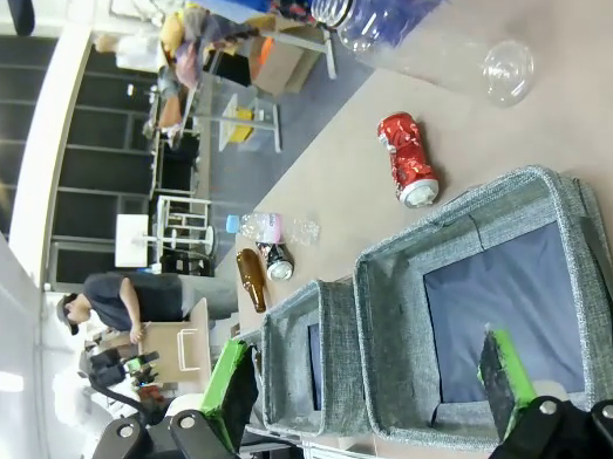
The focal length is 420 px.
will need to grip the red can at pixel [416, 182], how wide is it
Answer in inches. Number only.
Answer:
1.7
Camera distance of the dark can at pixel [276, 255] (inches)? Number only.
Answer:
36.0
